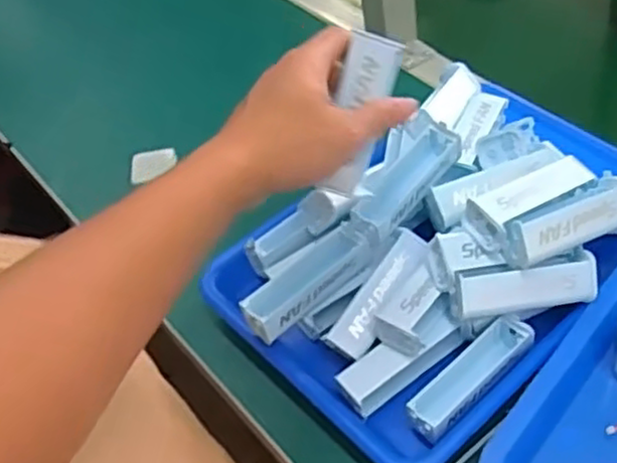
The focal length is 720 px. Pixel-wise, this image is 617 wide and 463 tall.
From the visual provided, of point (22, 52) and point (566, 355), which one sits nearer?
point (566, 355)

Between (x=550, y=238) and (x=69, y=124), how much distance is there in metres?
0.714

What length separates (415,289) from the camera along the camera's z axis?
0.492 m

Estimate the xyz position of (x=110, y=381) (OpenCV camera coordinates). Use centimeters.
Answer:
(-8.8, 7.0, 34.0)

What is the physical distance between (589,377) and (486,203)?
14.1 cm

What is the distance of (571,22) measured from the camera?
111.9 centimetres

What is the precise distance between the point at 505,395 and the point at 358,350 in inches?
4.28

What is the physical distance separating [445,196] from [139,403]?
0.829ft

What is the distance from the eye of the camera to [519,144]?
0.543 meters

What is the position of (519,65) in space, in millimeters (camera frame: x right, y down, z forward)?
(357, -274, 1185)

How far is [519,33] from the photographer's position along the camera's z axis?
1.163 metres

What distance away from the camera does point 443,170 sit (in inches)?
21.17

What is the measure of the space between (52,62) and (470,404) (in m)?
0.781

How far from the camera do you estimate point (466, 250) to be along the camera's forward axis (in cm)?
47.5

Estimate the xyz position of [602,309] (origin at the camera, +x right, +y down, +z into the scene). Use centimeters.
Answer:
(20.5, 5.4, 47.1)

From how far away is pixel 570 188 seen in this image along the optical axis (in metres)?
0.488

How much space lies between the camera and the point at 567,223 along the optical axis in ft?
1.534

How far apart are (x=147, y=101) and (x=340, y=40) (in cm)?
62.6

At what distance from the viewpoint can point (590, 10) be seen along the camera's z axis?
1.094 m

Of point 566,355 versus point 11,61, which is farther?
point 11,61
